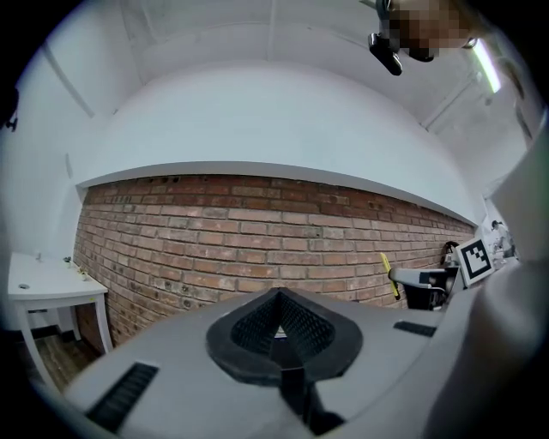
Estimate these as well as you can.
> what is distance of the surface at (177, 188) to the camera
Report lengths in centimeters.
57.0cm
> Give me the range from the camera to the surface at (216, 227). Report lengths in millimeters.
535mm
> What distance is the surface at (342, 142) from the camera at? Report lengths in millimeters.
546mm
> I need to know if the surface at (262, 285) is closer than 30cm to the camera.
no
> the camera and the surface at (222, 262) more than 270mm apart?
yes
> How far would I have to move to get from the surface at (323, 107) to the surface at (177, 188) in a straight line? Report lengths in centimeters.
96.7cm
